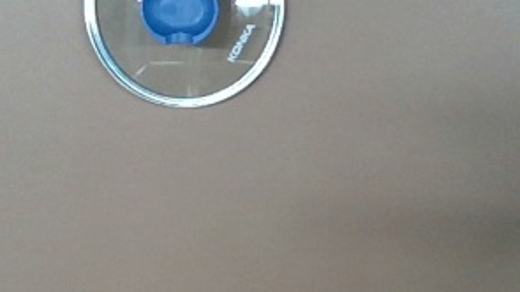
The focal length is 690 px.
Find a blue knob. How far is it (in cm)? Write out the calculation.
Position in the image: (178, 0)
Edge pixels: (141, 7), (217, 7)
Size in pixels = 217 - 141 = 76 px
Real size: about 6.0 cm
Distance from the camera = focal length * real size / size in pixels = 690 * 6.0 / 76 = 54.5 cm
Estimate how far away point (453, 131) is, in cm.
61.0
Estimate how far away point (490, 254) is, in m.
0.635
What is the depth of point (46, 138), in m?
0.626
